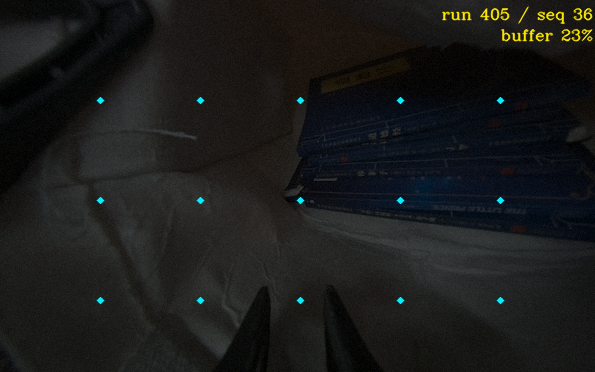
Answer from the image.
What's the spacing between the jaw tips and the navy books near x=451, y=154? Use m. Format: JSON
{"result_m": 0.133}

